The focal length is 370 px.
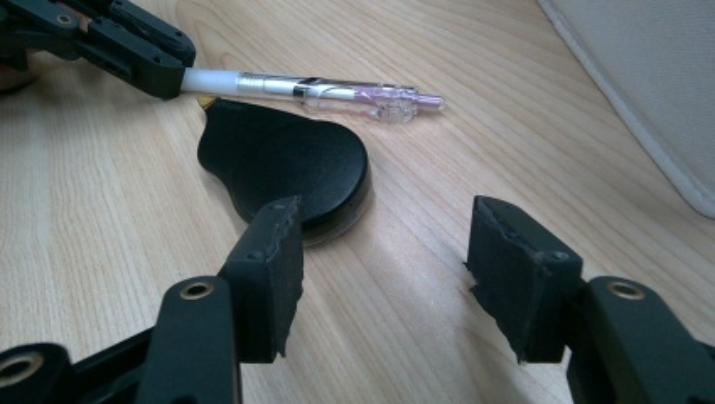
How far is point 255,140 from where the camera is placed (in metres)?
0.138

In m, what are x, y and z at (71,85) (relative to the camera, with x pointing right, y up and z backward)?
(-0.164, 0.067, -0.209)

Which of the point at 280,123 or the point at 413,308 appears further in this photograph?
the point at 280,123

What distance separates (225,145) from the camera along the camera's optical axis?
14.1 centimetres

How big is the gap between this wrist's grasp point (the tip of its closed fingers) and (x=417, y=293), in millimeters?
24

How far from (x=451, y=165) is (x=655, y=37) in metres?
0.074

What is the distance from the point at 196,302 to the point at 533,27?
19.2cm

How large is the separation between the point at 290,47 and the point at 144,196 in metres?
0.108

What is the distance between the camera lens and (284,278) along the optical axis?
7.4 centimetres

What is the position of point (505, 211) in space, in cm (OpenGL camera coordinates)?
(3.3, -0.2, -8.2)

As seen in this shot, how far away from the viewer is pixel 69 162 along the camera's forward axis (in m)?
0.171

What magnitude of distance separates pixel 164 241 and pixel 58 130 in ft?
0.356

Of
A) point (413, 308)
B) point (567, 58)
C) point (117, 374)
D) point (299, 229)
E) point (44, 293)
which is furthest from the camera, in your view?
point (567, 58)

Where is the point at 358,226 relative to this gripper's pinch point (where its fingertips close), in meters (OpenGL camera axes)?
(-0.008, -0.002, -0.016)

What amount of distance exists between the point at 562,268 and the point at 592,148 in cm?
9.2

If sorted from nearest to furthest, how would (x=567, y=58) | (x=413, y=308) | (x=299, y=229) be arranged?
(x=299, y=229), (x=413, y=308), (x=567, y=58)

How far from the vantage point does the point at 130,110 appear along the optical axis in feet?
0.614

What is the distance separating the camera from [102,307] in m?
0.125

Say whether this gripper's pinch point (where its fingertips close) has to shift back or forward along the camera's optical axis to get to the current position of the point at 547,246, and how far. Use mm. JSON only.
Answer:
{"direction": "back", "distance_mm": 46}

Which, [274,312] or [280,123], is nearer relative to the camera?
[274,312]

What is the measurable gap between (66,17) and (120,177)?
7.0cm

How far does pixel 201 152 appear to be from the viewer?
143 mm

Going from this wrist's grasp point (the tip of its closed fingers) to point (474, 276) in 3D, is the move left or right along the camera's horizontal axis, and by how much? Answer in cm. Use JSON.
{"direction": "right", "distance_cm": 2.0}

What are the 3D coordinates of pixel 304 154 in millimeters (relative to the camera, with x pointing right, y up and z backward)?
(-18, 17, -129)

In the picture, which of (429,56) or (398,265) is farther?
(429,56)

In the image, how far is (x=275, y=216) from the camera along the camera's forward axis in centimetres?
8.3

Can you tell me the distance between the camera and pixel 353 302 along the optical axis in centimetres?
11.4
